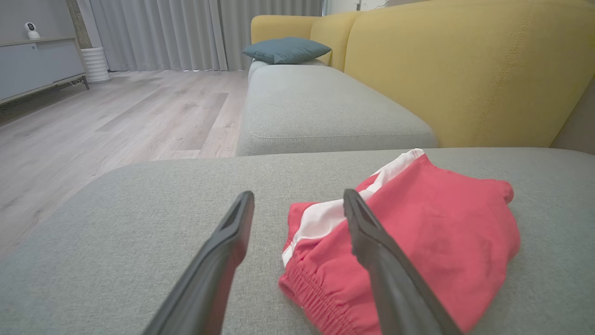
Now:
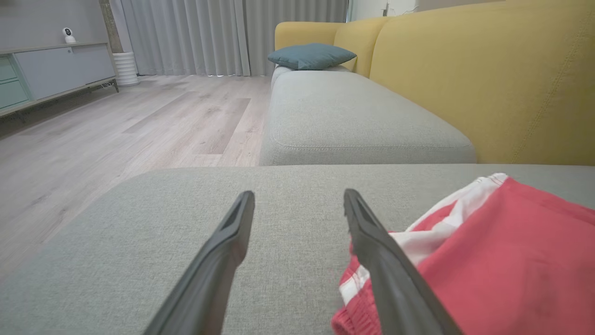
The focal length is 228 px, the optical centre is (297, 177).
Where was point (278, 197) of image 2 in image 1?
[249, 182]
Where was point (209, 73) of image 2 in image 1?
[185, 68]
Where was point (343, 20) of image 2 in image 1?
[319, 14]
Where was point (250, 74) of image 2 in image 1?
[227, 69]
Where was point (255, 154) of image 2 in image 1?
[234, 148]
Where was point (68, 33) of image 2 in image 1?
[31, 28]
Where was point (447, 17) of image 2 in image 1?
[412, 13]
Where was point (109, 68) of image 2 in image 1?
[77, 64]
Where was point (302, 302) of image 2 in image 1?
[267, 263]
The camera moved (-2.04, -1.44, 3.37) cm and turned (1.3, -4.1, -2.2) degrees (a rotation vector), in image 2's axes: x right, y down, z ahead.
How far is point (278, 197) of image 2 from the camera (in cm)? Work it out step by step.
Match in image 1: (249, 182)
Lens distortion: small
Without the rotation = (249, 182) rotated by (-1.3, 4.1, 2.2) degrees = (266, 186)
Parallax in x = 266 - 278 = -12 px
Pixels from centre = 266 - 297 = -31 px
Depth = (focal length * move right - pixels from centre * move ahead) / parallax = (228 * (-2.04) - (-31) * 3.37) / (-12) = (-465.12 - (-104.47)) / (-12) = -360.65 / (-12) = 30.1 cm
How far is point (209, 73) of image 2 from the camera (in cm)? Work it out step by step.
Match in image 1: (185, 68)
Lens distortion: small
Without the rotation = (185, 68) rotated by (-1.3, 4.1, 2.2) degrees = (210, 74)
Parallax in x = 210 - 209 = 1 px, too small to triangulate
Depth by eye ≈ 336.9 cm
